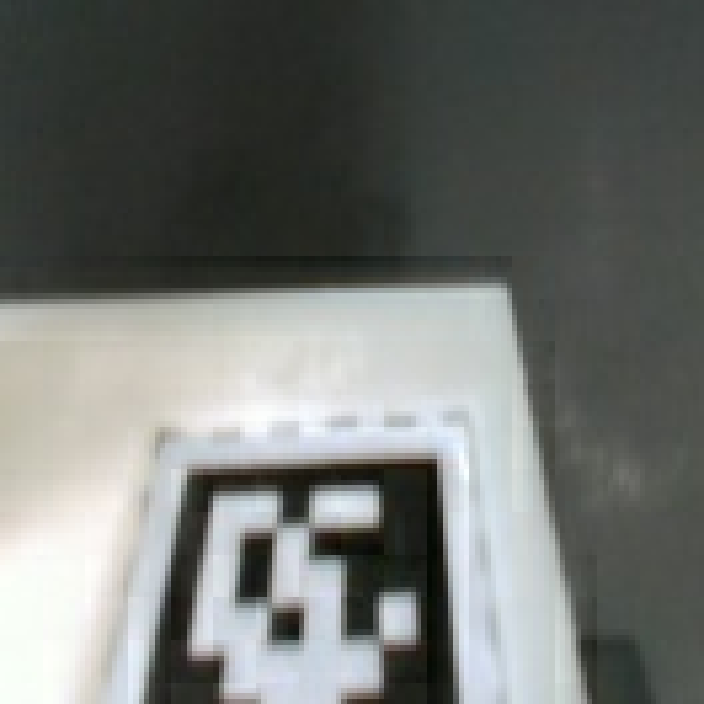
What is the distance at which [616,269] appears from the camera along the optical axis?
5.30 inches

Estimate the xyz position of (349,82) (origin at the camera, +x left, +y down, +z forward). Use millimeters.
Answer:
(0, -23, 129)

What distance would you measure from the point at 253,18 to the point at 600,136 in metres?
0.06

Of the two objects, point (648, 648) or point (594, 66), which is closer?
point (594, 66)

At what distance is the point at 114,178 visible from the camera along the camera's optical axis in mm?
136

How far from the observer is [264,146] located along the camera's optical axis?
133 mm

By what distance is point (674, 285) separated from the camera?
135 millimetres

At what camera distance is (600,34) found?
125 mm

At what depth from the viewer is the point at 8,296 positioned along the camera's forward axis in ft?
0.47

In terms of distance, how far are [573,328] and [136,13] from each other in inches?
2.96

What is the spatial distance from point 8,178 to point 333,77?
0.05 m

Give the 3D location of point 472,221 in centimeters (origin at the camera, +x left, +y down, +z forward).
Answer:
(-1.9, -1.2, 13.4)

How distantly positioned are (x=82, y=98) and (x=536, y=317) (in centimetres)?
7.5

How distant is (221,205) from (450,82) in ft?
0.13

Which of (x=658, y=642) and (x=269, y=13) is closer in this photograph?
(x=269, y=13)

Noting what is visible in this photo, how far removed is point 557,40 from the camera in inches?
4.94

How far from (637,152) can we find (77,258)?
0.09m

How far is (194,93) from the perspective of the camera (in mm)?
131

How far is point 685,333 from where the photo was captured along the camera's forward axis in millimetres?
137

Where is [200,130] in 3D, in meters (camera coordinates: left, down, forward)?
(0.024, -0.020, 0.133)

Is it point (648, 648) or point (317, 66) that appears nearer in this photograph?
point (317, 66)
